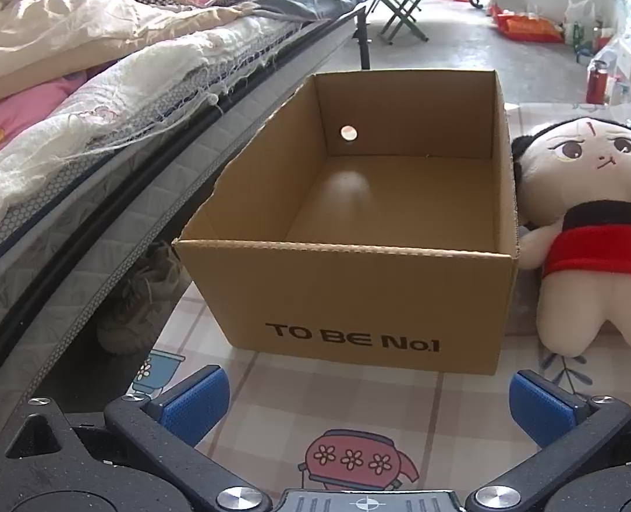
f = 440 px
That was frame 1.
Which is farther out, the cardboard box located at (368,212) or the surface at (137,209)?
The surface at (137,209)

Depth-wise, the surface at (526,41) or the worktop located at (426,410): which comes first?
The worktop located at (426,410)

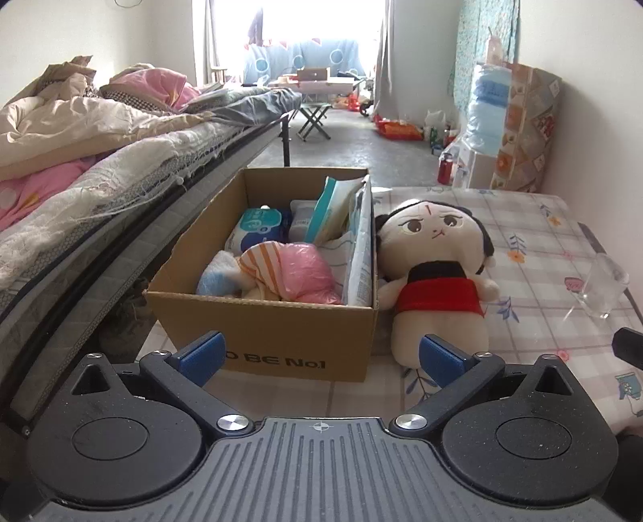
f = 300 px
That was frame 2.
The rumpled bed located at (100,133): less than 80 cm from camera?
Yes

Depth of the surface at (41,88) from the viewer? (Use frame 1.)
54.5 cm

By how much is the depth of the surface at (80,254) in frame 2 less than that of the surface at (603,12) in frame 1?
134.5 cm

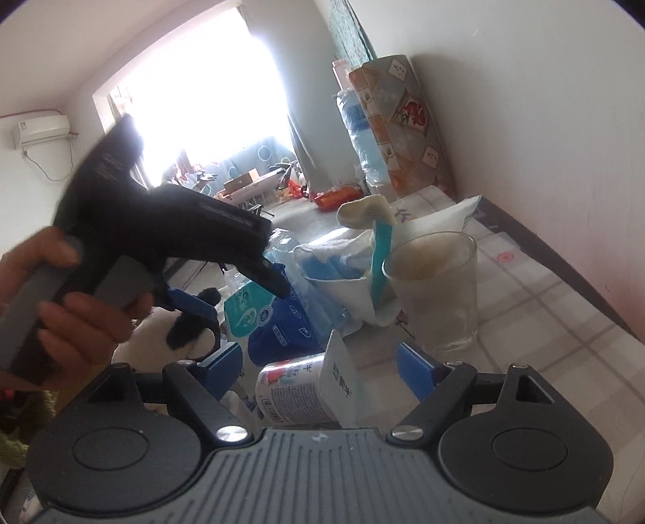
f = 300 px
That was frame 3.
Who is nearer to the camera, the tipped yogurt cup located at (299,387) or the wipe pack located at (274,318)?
The tipped yogurt cup

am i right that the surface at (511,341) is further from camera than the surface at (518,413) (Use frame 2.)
Yes

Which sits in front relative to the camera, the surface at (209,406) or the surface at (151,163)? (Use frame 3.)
The surface at (209,406)

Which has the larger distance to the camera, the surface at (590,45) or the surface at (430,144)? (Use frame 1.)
The surface at (590,45)

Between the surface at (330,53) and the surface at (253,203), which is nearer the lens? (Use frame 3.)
The surface at (330,53)

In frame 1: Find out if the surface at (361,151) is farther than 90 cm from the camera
No

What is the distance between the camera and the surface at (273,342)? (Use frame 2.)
26.5 cm

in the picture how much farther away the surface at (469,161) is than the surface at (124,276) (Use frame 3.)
56.5 cm

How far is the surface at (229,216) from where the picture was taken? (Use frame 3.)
16.4 cm

